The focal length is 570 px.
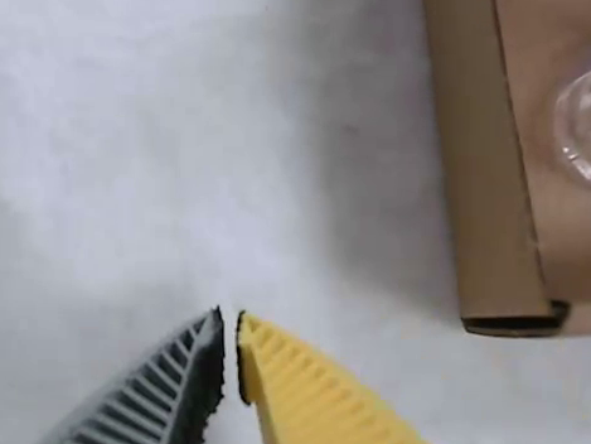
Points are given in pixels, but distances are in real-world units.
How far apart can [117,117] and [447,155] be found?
93 mm

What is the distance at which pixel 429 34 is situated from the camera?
16.7cm

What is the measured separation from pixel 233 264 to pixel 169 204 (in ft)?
0.08

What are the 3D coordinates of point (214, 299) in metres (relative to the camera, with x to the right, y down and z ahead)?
(-0.022, 0.021, 0.151)

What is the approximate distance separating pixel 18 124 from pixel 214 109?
0.06 metres

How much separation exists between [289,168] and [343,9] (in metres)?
0.05

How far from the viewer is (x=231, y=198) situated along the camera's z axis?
156 millimetres

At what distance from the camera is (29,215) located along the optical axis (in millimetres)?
154

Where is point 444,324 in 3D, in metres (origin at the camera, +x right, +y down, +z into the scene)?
(0.039, 0.027, 0.151)

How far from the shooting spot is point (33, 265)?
151 millimetres

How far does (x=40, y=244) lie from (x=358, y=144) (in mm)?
92

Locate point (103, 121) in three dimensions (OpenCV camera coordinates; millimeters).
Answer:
(-55, -29, 160)

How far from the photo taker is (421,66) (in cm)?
16.5

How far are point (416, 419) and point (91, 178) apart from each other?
0.355 feet

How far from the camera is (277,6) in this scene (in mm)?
167

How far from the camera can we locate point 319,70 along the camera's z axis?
0.16m

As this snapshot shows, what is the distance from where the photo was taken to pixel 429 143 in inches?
6.32

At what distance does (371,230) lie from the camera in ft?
0.51
